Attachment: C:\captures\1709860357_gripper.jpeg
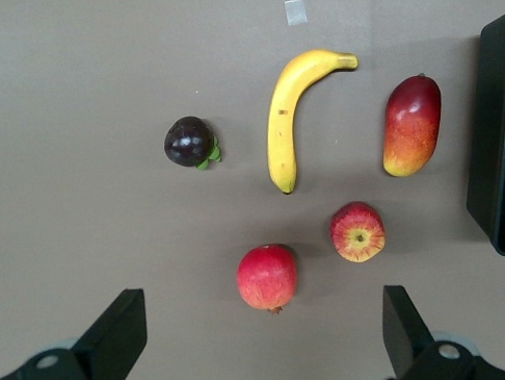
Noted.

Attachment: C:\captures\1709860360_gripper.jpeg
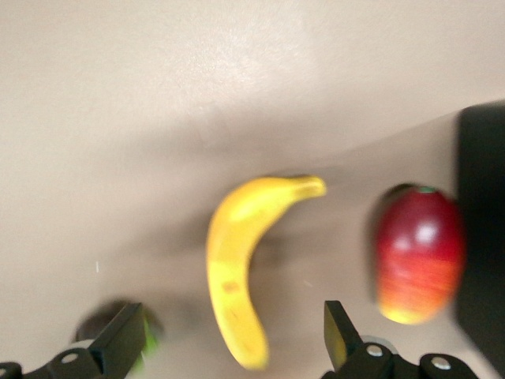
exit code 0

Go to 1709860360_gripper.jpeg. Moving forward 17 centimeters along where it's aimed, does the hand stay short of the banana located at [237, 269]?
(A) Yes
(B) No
B

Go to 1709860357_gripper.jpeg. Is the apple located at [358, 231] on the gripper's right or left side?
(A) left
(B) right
B

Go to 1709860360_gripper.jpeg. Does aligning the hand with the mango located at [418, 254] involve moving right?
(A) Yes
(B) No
A

